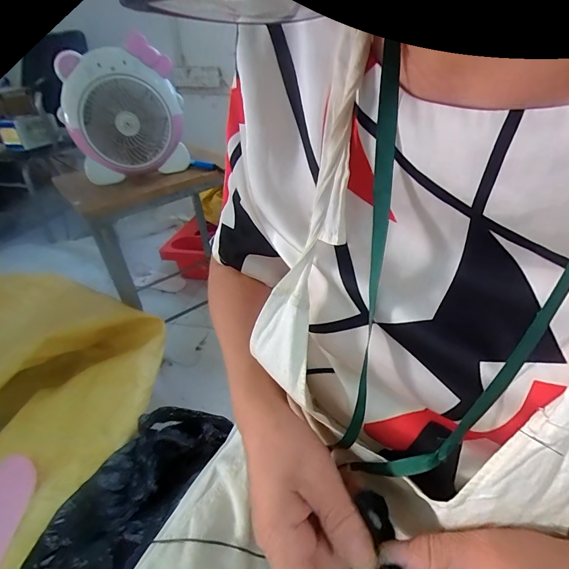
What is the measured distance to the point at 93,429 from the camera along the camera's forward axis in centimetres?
68.6

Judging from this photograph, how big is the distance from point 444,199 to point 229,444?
0.327 meters

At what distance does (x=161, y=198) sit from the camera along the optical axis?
2.723 ft

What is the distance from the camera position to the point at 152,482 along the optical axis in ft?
1.956

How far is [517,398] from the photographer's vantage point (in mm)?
174

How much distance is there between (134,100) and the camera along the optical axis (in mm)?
817

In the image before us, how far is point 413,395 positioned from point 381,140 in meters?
0.152

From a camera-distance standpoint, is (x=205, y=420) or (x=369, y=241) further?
(x=205, y=420)

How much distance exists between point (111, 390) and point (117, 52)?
27.48 inches

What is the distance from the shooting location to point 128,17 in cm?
79.5

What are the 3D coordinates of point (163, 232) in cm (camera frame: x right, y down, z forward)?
(-60.5, -26.1, 181.3)

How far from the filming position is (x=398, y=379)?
0.227 m

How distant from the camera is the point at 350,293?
0.708 feet

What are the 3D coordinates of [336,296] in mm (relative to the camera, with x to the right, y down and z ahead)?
(34, 8, 237)

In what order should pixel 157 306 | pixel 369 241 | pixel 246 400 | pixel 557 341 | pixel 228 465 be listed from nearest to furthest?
pixel 557 341 → pixel 369 241 → pixel 246 400 → pixel 228 465 → pixel 157 306

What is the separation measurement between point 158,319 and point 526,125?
973 millimetres

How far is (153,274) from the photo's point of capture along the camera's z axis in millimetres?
1464

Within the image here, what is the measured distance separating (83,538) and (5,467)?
30.6cm

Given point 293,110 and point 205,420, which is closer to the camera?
point 293,110

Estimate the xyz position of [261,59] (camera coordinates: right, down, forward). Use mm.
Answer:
(-14, -139, 224)

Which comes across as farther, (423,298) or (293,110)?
(293,110)

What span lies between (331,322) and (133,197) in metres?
0.750

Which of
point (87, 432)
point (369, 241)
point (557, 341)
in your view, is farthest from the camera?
point (87, 432)
